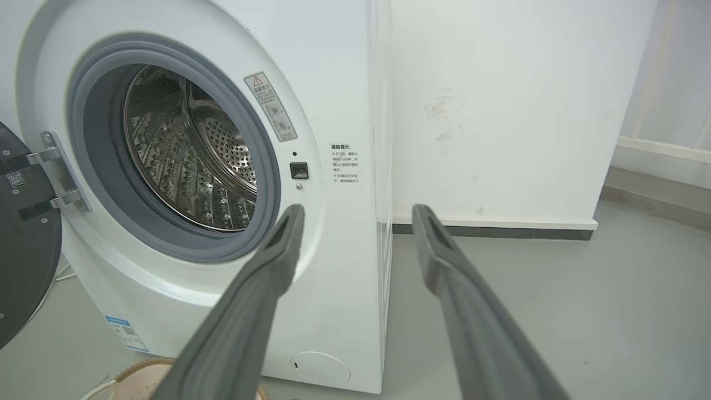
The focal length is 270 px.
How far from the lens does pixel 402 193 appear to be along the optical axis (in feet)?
3.19

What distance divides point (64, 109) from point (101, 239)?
23.6 centimetres

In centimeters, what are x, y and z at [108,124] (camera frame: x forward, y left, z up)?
(43.8, 40.3, 11.9)

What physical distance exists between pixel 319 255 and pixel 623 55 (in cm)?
91.6

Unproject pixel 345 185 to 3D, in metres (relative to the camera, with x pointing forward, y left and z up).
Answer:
(0.330, 0.010, 0.014)

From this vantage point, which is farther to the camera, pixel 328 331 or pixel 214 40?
pixel 328 331

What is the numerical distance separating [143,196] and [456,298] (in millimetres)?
606

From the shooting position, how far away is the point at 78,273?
1.706 feet

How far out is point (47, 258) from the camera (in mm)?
415

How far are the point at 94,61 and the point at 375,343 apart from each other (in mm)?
570

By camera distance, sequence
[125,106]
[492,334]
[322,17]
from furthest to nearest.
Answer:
[125,106], [322,17], [492,334]

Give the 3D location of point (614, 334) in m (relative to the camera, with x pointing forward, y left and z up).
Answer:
(0.610, -0.612, -0.323)

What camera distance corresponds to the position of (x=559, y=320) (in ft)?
2.17

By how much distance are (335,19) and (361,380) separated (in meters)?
0.58

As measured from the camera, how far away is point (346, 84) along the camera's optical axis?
27.9 centimetres

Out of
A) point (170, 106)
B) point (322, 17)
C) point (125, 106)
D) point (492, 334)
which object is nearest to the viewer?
point (492, 334)

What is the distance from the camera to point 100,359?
641 mm

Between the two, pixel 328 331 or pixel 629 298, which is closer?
pixel 328 331

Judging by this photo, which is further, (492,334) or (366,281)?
(366,281)

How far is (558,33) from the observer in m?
0.68

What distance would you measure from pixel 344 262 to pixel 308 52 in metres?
0.26

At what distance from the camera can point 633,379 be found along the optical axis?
51.7 cm

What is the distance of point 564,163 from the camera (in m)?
0.82
